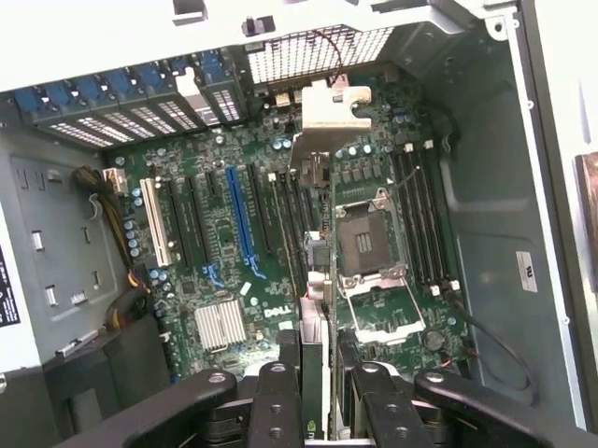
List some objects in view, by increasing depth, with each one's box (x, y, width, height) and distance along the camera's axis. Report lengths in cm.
1. brown object: [576, 152, 22, 140]; 22.3 cm
2. black cable bundle: [446, 292, 94, 115]; 28.3 cm
3. black cable bundle: [71, 165, 79, 165]; 30.1 cm
4. silver heatsink: [194, 300, 53, 51]; 36.2 cm

